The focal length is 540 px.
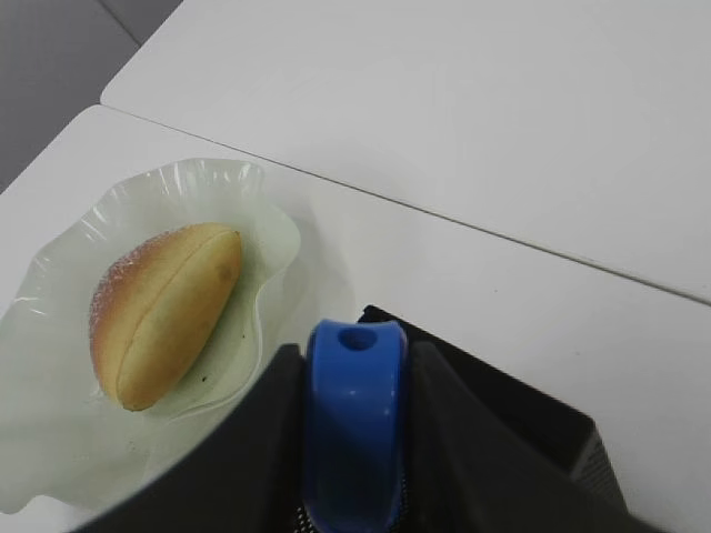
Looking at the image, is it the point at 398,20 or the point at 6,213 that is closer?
the point at 398,20

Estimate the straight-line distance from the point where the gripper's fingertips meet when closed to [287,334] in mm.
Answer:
206

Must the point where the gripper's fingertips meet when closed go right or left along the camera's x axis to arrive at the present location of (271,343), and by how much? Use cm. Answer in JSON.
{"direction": "left", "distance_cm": 4.9}

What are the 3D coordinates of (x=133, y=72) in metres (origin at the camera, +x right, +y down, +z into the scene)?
(-0.262, -0.202, 0.642)

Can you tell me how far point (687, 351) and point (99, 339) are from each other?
283 mm

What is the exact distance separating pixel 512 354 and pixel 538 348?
1.2cm

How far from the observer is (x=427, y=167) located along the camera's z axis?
0.349m

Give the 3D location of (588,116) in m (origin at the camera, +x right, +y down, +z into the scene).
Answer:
(0.132, -0.074, 0.314)

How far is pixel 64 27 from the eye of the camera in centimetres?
101.2

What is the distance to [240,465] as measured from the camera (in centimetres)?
7.4

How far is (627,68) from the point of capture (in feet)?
1.051

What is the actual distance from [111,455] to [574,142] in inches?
12.44

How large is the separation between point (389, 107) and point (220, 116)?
0.179 meters

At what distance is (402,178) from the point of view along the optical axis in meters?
0.353

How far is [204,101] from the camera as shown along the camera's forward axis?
52.6 cm

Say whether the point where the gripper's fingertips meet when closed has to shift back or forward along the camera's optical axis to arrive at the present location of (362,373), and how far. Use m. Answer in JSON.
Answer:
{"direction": "back", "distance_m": 0.019}

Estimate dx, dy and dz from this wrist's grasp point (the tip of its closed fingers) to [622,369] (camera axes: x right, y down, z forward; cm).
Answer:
(11.2, 2.6, 10.9)

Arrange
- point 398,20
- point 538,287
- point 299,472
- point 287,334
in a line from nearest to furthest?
point 299,472 → point 538,287 → point 287,334 → point 398,20

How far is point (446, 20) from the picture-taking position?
0.424 meters

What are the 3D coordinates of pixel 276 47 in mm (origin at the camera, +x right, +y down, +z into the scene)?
(-78, -190, 523)

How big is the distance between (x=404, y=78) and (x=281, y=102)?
0.377 feet

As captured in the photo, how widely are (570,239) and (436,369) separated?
19.8 cm

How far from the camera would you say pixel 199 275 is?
318 mm

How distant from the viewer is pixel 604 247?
265 millimetres

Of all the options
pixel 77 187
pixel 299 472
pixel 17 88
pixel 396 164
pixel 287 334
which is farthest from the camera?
pixel 17 88

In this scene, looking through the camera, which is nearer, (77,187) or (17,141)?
(77,187)

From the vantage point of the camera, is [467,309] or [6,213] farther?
[6,213]
